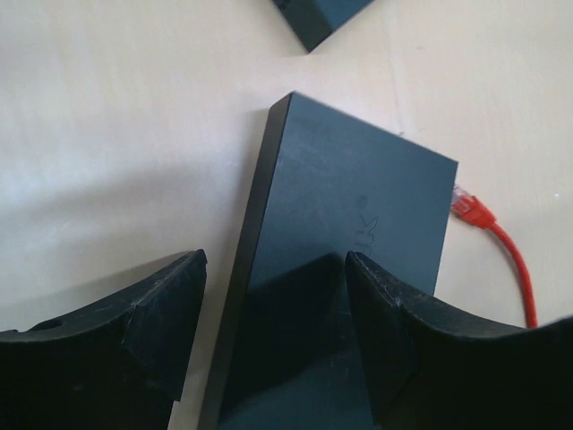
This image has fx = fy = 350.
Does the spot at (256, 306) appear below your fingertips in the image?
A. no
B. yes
B
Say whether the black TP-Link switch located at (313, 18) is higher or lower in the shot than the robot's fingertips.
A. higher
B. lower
A
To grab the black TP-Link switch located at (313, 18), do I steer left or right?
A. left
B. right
B
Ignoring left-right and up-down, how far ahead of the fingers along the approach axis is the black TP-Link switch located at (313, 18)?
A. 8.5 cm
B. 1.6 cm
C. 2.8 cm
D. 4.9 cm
A
